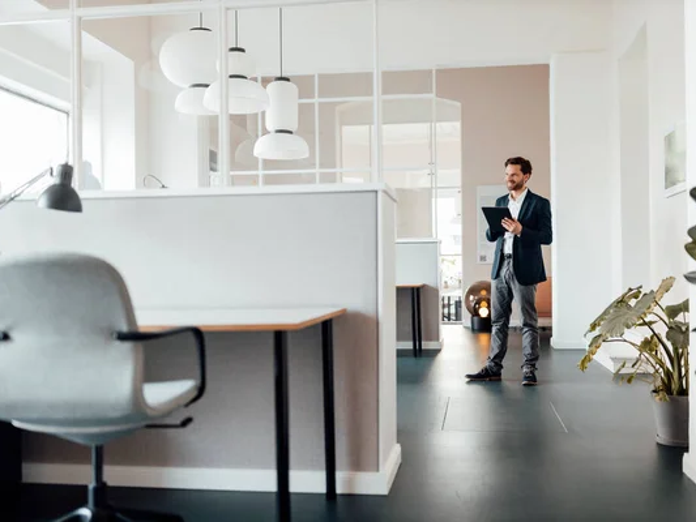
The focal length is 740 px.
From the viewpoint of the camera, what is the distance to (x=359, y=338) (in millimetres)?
2875

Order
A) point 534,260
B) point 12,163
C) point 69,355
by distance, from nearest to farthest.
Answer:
point 69,355 → point 534,260 → point 12,163

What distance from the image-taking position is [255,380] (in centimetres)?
295

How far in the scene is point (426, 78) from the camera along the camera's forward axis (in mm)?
8419

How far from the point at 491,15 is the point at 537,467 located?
5.48 metres

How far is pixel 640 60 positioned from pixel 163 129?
4809 millimetres

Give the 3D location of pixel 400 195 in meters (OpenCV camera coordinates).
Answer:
(0.63, -0.79, 8.87)

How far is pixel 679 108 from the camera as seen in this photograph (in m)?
4.86

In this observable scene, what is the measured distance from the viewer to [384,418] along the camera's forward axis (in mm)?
2927

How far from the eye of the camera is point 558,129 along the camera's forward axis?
7.26 m

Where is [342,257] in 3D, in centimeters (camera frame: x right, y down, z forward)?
(-2, -1, 288)

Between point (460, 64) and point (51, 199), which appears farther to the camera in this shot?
point (460, 64)

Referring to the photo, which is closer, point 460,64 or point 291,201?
point 291,201

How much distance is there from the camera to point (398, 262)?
7182 mm

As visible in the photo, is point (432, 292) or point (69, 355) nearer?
point (69, 355)

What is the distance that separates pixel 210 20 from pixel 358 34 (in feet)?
4.88

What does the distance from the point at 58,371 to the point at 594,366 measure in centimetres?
490

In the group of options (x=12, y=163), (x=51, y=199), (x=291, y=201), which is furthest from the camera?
(x=12, y=163)

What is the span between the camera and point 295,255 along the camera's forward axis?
2922 millimetres

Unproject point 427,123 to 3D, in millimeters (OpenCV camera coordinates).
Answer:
(936, -1617, 8675)

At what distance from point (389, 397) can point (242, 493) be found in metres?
0.70

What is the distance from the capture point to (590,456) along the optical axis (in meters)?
3.21

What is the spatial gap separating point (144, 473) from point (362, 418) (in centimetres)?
91
